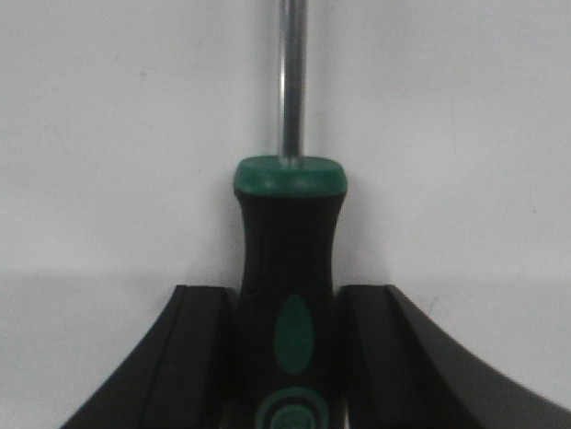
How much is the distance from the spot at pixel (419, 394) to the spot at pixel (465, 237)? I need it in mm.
54 mm
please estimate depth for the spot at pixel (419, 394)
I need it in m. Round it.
0.08 m
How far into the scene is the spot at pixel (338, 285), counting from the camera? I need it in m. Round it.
0.13 m
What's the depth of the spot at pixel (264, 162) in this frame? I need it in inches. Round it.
4 in
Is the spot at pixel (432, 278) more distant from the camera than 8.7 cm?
Yep
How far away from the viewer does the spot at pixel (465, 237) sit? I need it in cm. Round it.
12 cm
